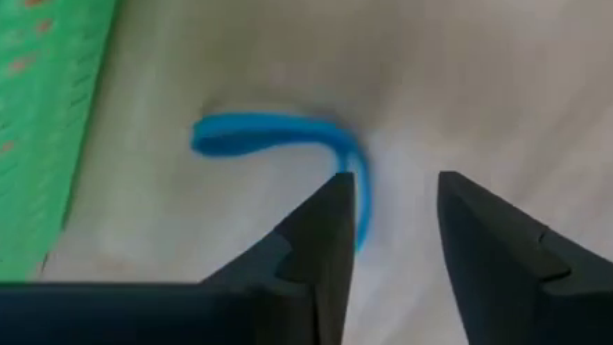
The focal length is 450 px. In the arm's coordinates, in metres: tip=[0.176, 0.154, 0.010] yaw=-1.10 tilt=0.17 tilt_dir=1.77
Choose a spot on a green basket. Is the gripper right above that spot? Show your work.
Green basket: pixel (32, 71)
Going straight down, the gripper lands at: (408, 158)
Offset right in the image ~ -0.078 m
Offset up in the image ~ 0.033 m
Image right, in the arm's axes = (cos(yaw), sin(yaw)) = (cos(-1.10), sin(-1.10)) = (0.454, -0.891)
Image up, in the arm's axes = (-sin(yaw), cos(yaw)) = (0.891, 0.454)
Move = offset right * image right + offset up * image up = -0.078 * (0.454, -0.891) + 0.033 * (0.891, 0.454) = (-0.006, 0.084) m
Target = tip + move = (0.176, 0.154) + (-0.006, 0.084) = (0.170, 0.238) m
Distance to move = sqrt((-0.006)**2 + 0.084**2) = 0.084 m
Lined up (within 0.02 m)? 0.084 >= 0.02, so no
